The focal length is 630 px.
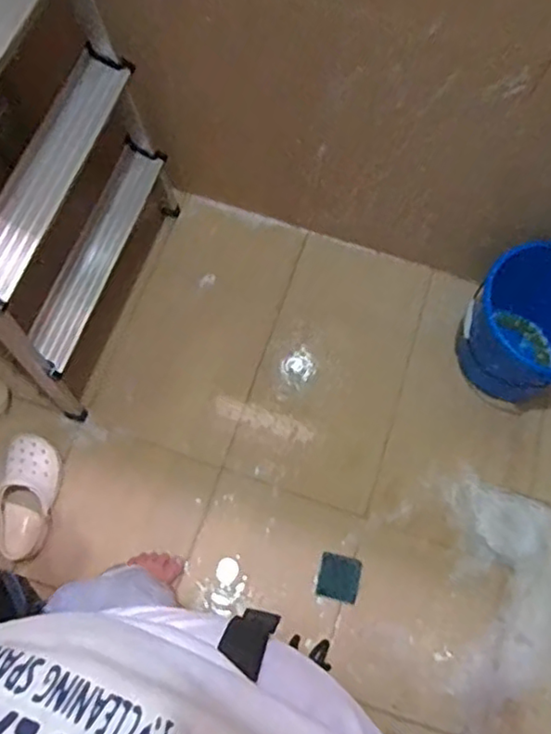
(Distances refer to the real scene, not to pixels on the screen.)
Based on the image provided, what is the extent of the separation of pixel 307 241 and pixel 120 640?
1.263 meters

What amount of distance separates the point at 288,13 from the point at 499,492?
1043 mm

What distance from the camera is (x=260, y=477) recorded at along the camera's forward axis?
1280 millimetres

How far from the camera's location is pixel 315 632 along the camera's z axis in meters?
1.145

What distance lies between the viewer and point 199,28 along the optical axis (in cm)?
122.8

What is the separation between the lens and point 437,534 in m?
1.244

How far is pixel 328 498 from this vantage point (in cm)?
127.6

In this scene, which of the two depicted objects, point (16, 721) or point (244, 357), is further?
point (244, 357)

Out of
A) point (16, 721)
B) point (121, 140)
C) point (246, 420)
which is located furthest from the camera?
point (246, 420)

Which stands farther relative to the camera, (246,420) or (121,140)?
(246,420)

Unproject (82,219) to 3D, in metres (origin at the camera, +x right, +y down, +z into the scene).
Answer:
(-0.353, -0.269, 1.149)

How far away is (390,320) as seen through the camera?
140.0cm

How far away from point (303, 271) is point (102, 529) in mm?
691

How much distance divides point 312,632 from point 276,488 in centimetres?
27.8

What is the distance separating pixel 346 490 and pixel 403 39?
0.904 m

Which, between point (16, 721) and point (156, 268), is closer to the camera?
point (16, 721)

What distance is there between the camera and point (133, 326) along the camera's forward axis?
137.4 centimetres

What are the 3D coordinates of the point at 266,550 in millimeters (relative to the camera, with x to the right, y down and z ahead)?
(-17, 356, 1225)

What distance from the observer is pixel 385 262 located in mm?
1447

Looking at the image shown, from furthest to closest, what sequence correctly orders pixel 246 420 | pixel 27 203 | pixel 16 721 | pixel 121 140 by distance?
pixel 246 420, pixel 121 140, pixel 27 203, pixel 16 721

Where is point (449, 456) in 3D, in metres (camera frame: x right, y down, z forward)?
(0.355, 0.182, 1.293)

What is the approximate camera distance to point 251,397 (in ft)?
4.336

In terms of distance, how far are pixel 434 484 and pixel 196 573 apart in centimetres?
50.1
